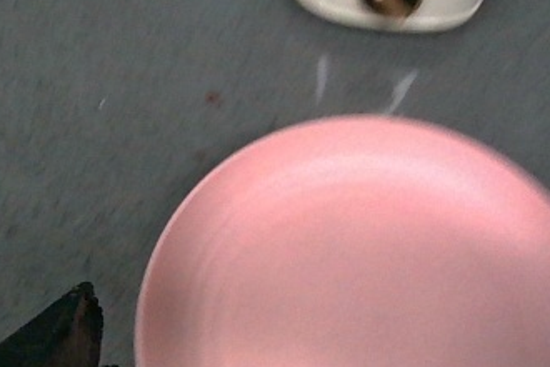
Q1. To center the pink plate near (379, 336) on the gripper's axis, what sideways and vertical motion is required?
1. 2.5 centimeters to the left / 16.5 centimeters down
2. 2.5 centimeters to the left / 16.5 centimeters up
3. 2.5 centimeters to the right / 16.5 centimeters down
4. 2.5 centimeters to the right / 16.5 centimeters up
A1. 3

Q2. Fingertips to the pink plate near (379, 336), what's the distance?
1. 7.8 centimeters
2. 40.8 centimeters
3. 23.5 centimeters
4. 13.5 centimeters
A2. 3

